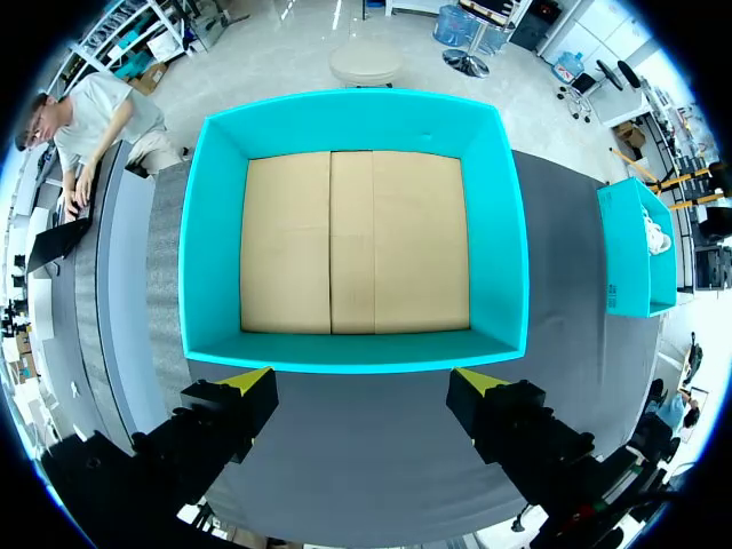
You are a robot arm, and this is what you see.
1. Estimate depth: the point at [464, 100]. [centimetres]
Roughly 21.0 cm from the viewpoint.
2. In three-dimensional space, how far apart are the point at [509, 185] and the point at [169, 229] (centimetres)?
About 55.6 cm, straight-line.
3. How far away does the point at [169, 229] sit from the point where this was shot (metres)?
Around 0.351 m.
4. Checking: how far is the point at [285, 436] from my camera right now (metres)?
About 0.345 m.
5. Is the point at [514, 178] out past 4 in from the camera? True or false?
true
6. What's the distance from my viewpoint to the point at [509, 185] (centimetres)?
Estimated at 21.8 cm.
